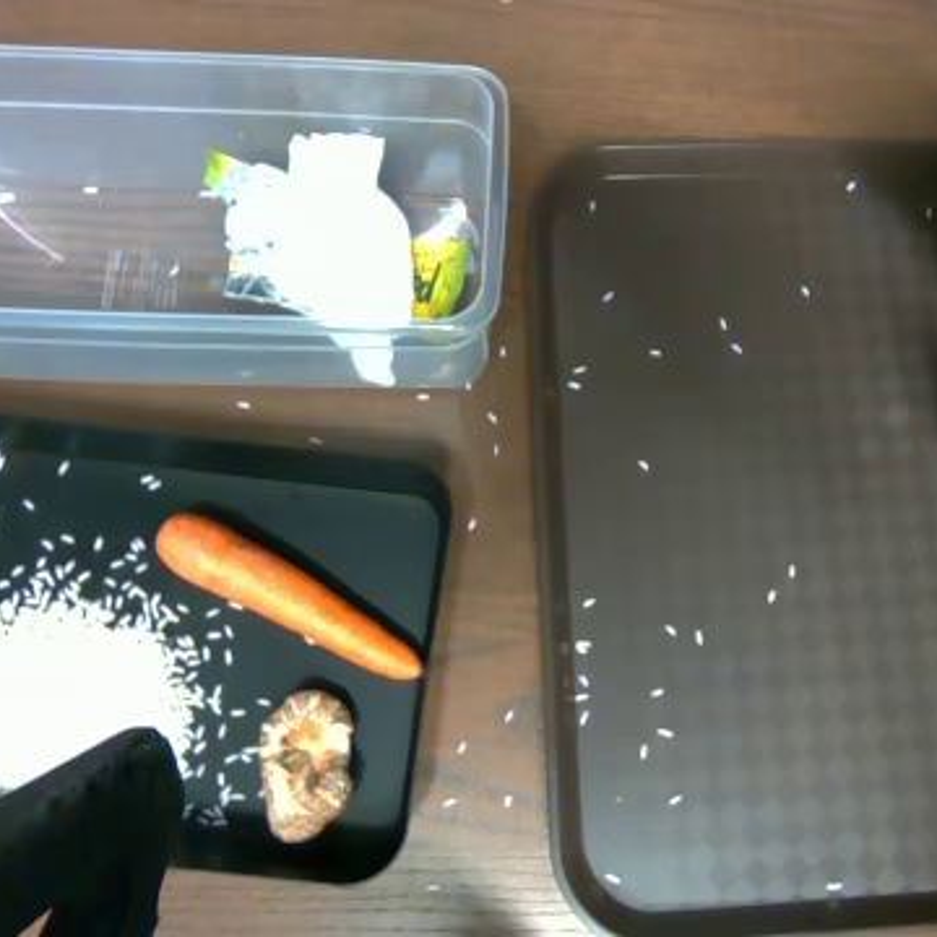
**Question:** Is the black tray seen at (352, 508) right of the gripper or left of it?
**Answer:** left

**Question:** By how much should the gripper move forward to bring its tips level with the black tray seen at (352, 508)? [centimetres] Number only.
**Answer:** 30.4

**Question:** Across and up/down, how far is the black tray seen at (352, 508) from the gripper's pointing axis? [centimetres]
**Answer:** left: 11.6 / down: 13.4

